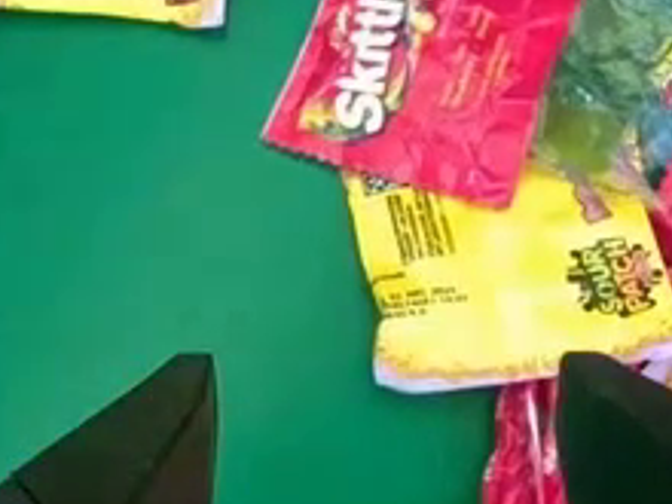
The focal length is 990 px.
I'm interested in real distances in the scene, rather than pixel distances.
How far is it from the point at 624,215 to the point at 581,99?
3.5 cm

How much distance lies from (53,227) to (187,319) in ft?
0.155

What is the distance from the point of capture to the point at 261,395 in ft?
0.887

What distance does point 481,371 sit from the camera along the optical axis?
0.257m

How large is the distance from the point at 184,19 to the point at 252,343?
98 mm

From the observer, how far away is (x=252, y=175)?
28.4 centimetres

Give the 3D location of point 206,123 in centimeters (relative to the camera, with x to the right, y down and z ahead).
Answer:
(-3.8, -3.8, 28.7)

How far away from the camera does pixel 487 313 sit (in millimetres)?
262

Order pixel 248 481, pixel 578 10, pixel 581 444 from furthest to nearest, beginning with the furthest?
pixel 578 10, pixel 248 481, pixel 581 444

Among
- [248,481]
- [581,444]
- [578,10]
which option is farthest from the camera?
[578,10]

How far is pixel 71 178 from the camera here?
0.923 ft

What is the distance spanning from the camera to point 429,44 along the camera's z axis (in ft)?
0.929

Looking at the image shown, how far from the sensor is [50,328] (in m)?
0.272

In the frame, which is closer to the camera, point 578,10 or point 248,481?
point 248,481

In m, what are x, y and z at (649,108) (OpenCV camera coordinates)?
(0.087, -0.040, 0.284)

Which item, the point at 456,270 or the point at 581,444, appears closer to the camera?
the point at 581,444

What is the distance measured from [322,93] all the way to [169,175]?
5.0 cm

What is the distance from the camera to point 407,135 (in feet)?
0.911

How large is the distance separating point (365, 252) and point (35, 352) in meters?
0.096

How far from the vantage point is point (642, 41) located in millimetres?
286

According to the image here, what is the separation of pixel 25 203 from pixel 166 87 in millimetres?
53

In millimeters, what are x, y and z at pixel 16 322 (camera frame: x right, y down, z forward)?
(-90, 20, 271)
